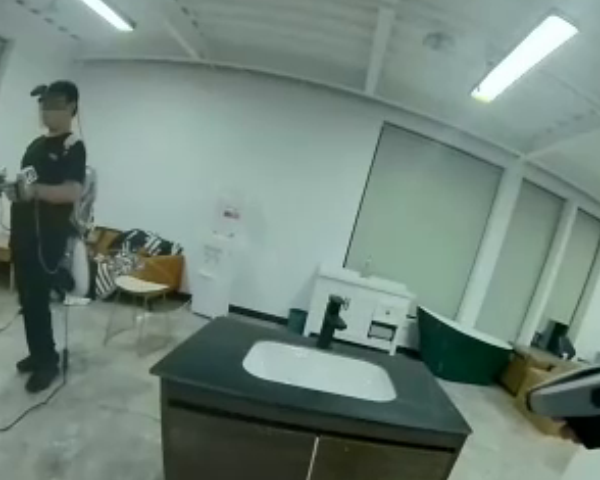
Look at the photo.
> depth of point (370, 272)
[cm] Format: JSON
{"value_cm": 353}
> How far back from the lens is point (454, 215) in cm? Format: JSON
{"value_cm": 341}
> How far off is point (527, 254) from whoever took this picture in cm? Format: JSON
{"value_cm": 327}
